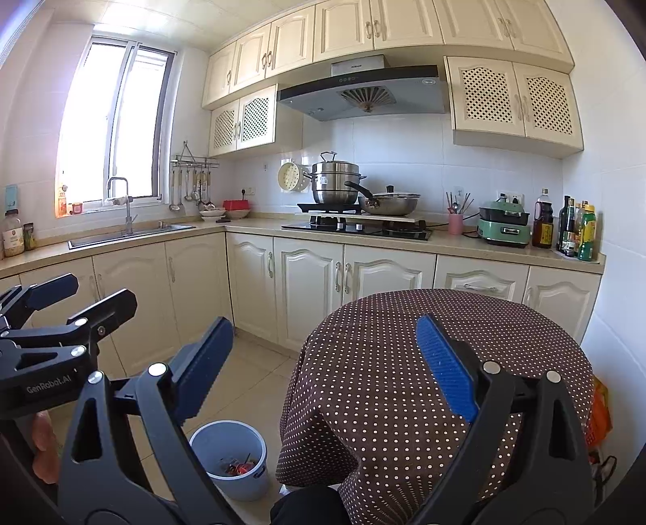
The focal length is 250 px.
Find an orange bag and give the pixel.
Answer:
[600, 412]

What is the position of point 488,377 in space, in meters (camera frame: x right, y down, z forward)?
(0.056, 0.043, 0.063)

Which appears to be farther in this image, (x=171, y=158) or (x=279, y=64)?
(x=171, y=158)

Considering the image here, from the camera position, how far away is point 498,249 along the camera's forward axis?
81.0 cm

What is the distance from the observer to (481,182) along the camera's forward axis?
1.21m

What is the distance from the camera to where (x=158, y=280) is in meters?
1.08

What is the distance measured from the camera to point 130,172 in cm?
137.9

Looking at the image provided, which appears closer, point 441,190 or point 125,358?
point 125,358

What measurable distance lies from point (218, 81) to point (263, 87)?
48.4 centimetres

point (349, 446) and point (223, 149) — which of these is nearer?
point (349, 446)

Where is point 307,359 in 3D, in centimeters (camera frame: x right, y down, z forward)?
(-2.9, 17.6, 37.3)

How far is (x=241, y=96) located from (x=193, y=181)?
0.78 metres

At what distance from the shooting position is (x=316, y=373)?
326 millimetres

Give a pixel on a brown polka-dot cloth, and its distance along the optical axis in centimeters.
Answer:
(404, 364), 34.1 centimeters

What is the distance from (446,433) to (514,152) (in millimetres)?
1514

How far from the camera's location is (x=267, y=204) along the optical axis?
6.601 ft

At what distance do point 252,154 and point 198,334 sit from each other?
4.676ft

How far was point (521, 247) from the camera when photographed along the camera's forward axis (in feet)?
2.76

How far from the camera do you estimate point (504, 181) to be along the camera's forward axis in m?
1.13
